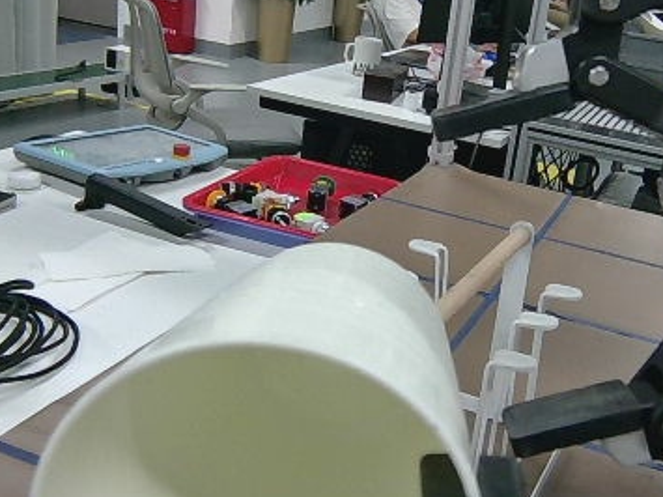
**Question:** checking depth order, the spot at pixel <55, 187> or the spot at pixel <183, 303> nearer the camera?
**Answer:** In this photo, of the spot at pixel <55, 187> and the spot at pixel <183, 303>, the one closer to the camera is the spot at pixel <183, 303>.

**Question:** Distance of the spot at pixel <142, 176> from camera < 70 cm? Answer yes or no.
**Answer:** no

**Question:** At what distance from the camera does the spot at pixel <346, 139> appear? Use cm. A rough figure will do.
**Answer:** The depth of the spot at pixel <346, 139> is 215 cm.

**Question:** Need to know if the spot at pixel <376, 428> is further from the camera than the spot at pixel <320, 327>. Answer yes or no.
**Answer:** yes

